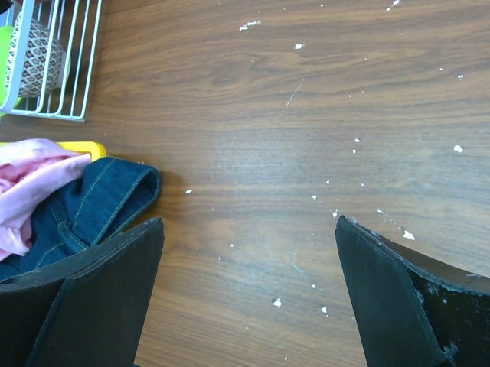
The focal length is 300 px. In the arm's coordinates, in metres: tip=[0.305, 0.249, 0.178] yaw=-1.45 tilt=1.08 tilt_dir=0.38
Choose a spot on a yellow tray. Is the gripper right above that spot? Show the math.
Yellow tray: pixel (94, 148)
Going straight down, the gripper lands at: (323, 227)
Gap right in the picture ≈ -0.249 m
Gap up in the picture ≈ 0.094 m
Picture right, in the arm's axes = (cos(yaw), sin(yaw)) = (cos(-1.45), sin(-1.45)) = (0.121, -0.993)
Picture up, in the arm's axes = (-sin(yaw), cos(yaw)) = (0.993, 0.121)
Move = gap right · picture right + gap up · picture up = -0.249 · (0.121, -0.993) + 0.094 · (0.993, 0.121) = (0.063, 0.259) m
Target = tip + move = (0.305, 0.249) + (0.063, 0.259) = (0.368, 0.508) m
Distance to move = √(0.063² + 0.259²) = 0.267 m
Lined up (within 0.02 m)? 0.267 ≥ 0.02, so no
